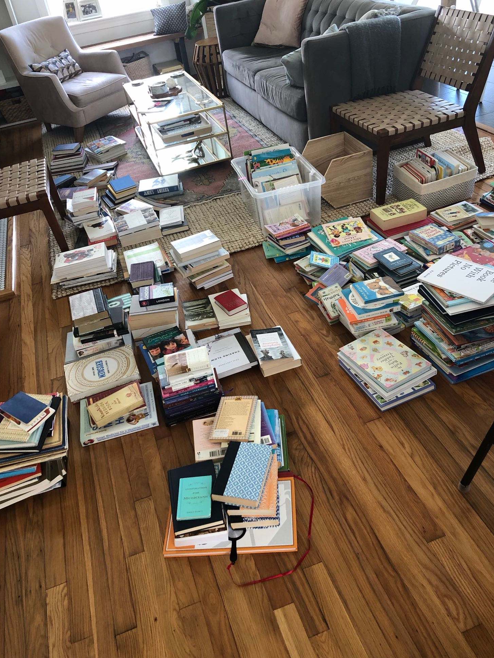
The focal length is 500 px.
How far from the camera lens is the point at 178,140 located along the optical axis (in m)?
3.53

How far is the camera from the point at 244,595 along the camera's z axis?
1453mm

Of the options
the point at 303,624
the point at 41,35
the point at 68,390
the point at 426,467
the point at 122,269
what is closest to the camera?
the point at 303,624

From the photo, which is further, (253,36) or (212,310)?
(253,36)

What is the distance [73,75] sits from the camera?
15.8 ft

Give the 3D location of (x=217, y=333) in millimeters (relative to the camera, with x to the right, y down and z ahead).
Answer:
(-136, 22, 2341)

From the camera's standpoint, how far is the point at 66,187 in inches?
145

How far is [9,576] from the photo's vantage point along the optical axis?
1574 millimetres

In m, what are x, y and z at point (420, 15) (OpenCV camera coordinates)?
(1.06, -1.91, 3.05)

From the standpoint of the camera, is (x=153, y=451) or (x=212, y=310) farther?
(x=212, y=310)

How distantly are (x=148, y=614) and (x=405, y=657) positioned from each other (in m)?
0.70

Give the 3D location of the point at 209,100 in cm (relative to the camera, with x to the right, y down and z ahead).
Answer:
(-28, -168, 368)

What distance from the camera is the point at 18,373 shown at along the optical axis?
2319 millimetres

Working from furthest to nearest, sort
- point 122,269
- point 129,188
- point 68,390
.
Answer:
1. point 129,188
2. point 122,269
3. point 68,390

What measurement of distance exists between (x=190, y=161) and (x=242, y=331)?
6.53 ft

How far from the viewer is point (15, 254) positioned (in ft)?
10.6

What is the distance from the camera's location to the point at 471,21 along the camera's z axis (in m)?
2.82

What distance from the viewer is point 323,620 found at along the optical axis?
4.51 feet

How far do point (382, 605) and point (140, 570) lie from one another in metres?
0.72

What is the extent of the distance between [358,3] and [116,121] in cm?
252

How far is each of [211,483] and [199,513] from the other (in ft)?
0.35

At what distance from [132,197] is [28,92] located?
6.66 ft

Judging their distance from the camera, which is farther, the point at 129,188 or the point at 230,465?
the point at 129,188
